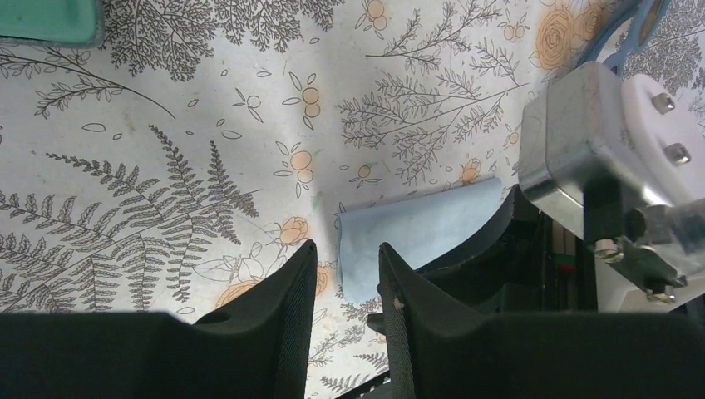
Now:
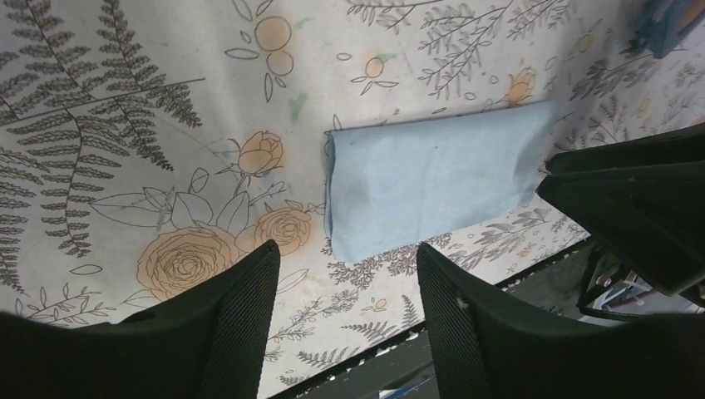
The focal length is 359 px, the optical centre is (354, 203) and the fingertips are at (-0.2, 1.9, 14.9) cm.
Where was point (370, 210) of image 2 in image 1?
[369, 264]
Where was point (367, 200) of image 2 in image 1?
[366, 257]
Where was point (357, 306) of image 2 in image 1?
[365, 338]
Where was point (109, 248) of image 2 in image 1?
[200, 296]
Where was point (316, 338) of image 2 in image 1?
[334, 365]
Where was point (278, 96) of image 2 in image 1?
[304, 195]
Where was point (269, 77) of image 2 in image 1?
[299, 184]
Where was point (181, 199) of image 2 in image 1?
[244, 262]
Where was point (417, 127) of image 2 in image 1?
[397, 205]
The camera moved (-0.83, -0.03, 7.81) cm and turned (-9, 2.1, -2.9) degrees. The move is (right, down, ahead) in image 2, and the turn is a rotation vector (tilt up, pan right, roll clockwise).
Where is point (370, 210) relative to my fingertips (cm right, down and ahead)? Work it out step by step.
Match in image 1: (369, 264)
Lens distortion: small
Corrected for the turn = (369, 264) rotated by (9, -2.1, 2.9) degrees = (354, 207)
Parallax in x = 354 - 370 = -16 px
Pixels from centre = 354 - 354 = 0 px
Depth = (focal length * move right - pixels from centre * move ahead) / parallax = (359 * (-0.83) - 0 * 7.81) / (-16) = (-297.97 - 0) / (-16) = -297.97 / (-16) = 18.6 cm
Right of the camera = (x - centre x) * depth / focal length = (370 - 354) * 18.6 / 359 = 0.8 cm
Down from the camera = (y - centre y) * depth / focal length = (210 - 203) * 18.6 / 359 = 0.4 cm
Offset = (right, down, depth) - fingertips = (0.8, 0.4, 18.6) - (-0.2, 1.9, 14.9) = (1.0, -1.5, 3.7) cm
Would closing now pinch that exact spot? no
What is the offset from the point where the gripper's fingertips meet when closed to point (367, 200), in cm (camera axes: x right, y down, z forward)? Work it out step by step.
Match in image 1: (366, 257)
Lens distortion: small
Corrected for the turn = (366, 257) rotated by (9, -2.1, 2.9) degrees = (351, 200)
Parallax in x = 351 - 367 = -16 px
Pixels from centre = 351 - 354 = -3 px
Depth = (focal length * move right - pixels from centre * move ahead) / parallax = (359 * (-0.83) - (-3) * 7.81) / (-16) = (-297.97 - (-23.43)) / (-16) = -274.54 / (-16) = 17.2 cm
Right of the camera = (x - centre x) * depth / focal length = (367 - 354) * 17.2 / 359 = 0.6 cm
Down from the camera = (y - centre y) * depth / focal length = (200 - 203) * 17.2 / 359 = -0.1 cm
Offset = (right, down, depth) - fingertips = (0.6, -0.1, 17.2) - (-0.2, 1.9, 14.9) = (0.8, -2.0, 2.3) cm
Would closing now pinch that exact spot? no
